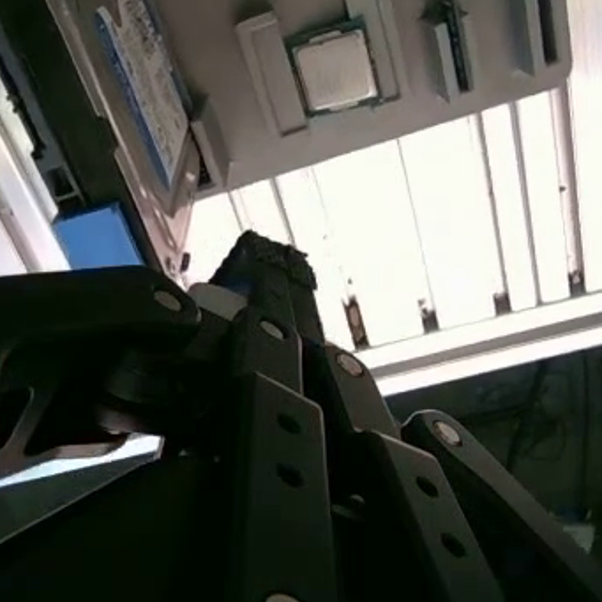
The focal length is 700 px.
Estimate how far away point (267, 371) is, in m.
0.112
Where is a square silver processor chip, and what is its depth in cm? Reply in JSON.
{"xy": [332, 64], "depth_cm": 30.7}
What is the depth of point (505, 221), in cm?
36.1
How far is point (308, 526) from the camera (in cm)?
8.0
